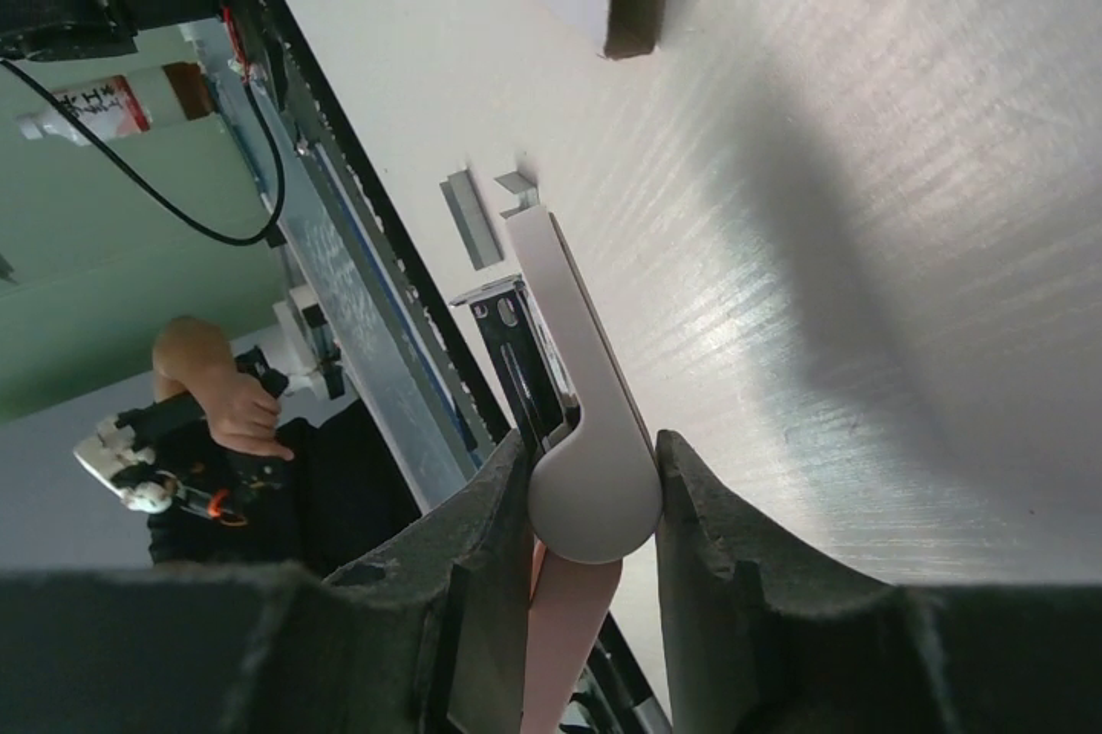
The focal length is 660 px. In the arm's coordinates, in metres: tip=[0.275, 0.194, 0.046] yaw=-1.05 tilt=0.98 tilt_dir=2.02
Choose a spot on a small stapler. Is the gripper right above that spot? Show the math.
Small stapler: at (582, 384)
Spot straight below the gripper: (706, 382)
Error right in the image: about 0.007 m, ignoring height (the point only appears left of the landing spot because of the viewpoint)
Error up in the image: about 0.032 m
Image right, in the arm's axes = (cos(yaw), sin(yaw)) = (cos(-1.05), sin(-1.05)) = (0.498, -0.867)
Image up, in the arm's axes = (-sin(yaw), cos(yaw)) = (0.867, 0.498)
Move = error right * image right + error up * image up = 0.007 * (0.498, -0.867) + 0.032 * (0.867, 0.498) = (0.031, 0.010) m
Goal = tip + move = (0.275, 0.194) + (0.031, 0.010) = (0.306, 0.204) m
Length of the move = sqrt(0.031^2 + 0.010^2) = 0.033 m
Lined up (within 0.02 m)? 0.033 >= 0.02, so no
